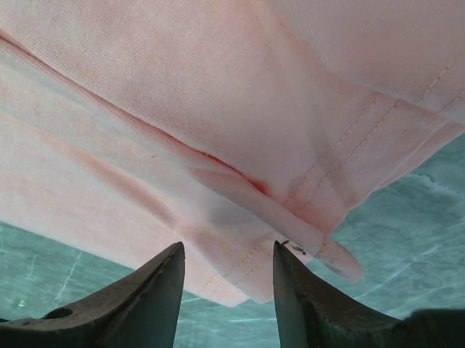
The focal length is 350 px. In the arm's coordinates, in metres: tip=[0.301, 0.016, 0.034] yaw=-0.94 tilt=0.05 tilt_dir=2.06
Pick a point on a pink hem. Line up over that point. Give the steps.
Pink hem: pixel (327, 168)
Spot straight below the gripper: (229, 226)
Offset right in the image ≈ 0.038 m
Offset up in the image ≈ 0.039 m
Image right, in the arm's axes = (cos(yaw), sin(yaw)) = (cos(-0.94), sin(-0.94)) = (0.590, -0.808)
Image up, in the arm's axes = (-sin(yaw), cos(yaw)) = (0.808, 0.590)
Move = offset right × image right + offset up × image up = 0.038 × (0.590, -0.808) + 0.039 × (0.808, 0.590) = (0.054, -0.008) m
Target = tip + move = (0.301, 0.016) + (0.054, -0.008) = (0.355, 0.008) m
Length of the move = √(0.054² + (-0.008)²) = 0.055 m
Already lined up (within 0.02 m)? 0.055 ≥ 0.02, so no
